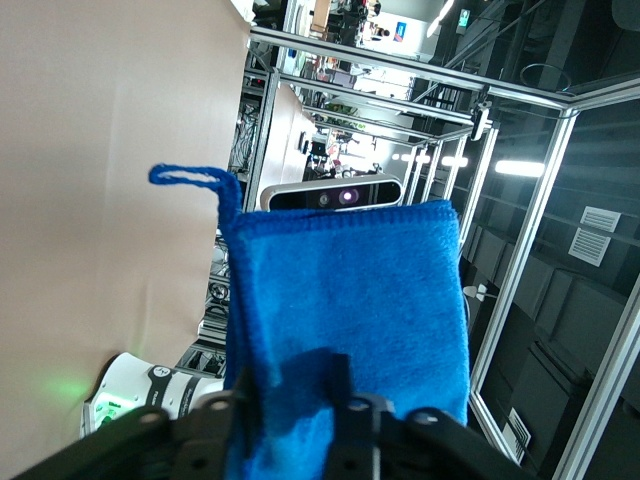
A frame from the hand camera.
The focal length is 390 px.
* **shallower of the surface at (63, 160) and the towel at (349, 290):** The towel at (349, 290).
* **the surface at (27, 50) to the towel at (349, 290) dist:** 57.7 centimeters.
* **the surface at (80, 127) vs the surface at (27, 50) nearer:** The surface at (27, 50).
